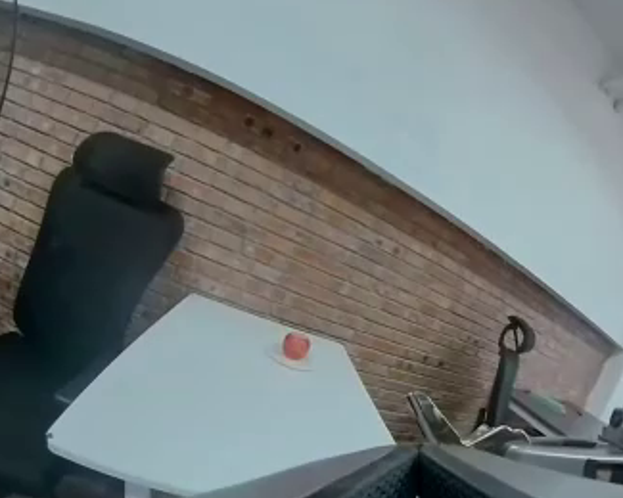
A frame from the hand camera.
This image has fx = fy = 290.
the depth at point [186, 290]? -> about 43.7 in
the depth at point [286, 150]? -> about 44.2 in
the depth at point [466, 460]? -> about 2.8 in
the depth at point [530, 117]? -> about 43.2 in
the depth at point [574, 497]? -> about 1.4 in
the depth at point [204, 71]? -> about 37.6 in
